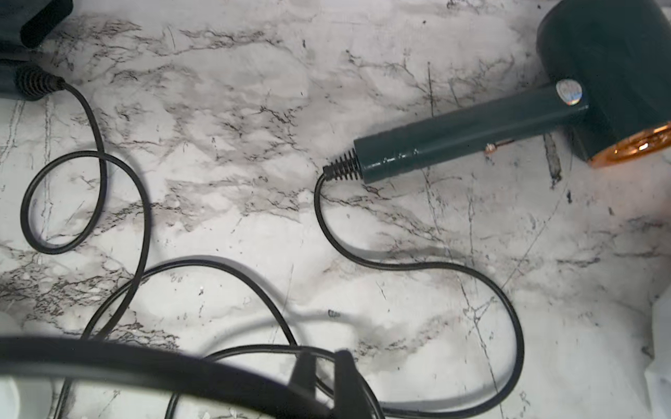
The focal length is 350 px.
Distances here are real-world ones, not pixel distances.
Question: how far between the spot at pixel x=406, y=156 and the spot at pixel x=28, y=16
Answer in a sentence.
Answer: The distance from the spot at pixel x=406, y=156 to the spot at pixel x=28, y=16 is 33.9 centimeters.

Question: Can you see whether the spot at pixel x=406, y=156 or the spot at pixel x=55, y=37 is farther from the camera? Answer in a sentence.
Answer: Comparing how far the spot at pixel x=406, y=156 and the spot at pixel x=55, y=37 are from the camera, the farther is the spot at pixel x=55, y=37.

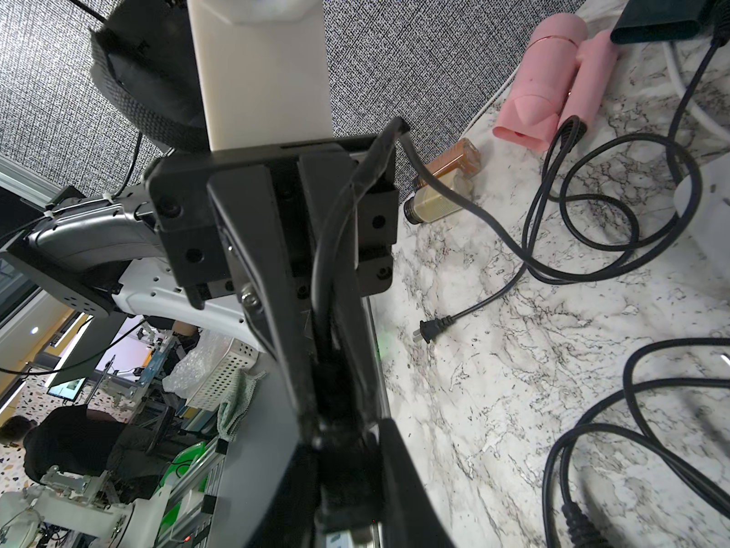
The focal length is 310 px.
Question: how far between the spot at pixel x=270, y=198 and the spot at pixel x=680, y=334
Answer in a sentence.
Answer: The distance from the spot at pixel x=270, y=198 to the spot at pixel x=680, y=334 is 29.0 centimeters.

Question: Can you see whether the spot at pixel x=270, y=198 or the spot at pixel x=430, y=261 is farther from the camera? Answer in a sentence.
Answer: Comparing how far the spot at pixel x=270, y=198 and the spot at pixel x=430, y=261 are from the camera, the farther is the spot at pixel x=430, y=261.

